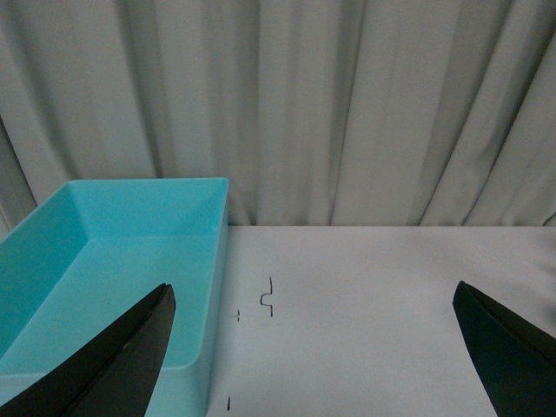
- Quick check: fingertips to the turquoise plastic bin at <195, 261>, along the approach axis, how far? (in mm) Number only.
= 321
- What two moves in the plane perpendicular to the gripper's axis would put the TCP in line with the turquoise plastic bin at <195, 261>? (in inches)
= 5.0 to the left and 9.5 down
